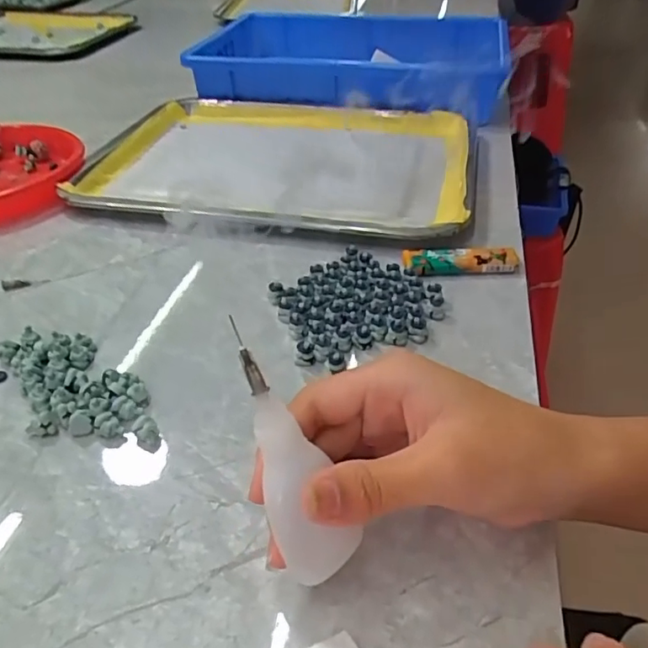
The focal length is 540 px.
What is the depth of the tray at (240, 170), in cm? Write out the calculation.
Opposite edges: (57, 186), (471, 207)
Actual span ≈ 38.9 cm
Span in pixels = √((471 − 57)² + (207 − 186)²) = 415 px
Distance from the camera = focal length × actual span ÷ span in pixels = 540 × 38.9 ÷ 415 = 50.6 cm
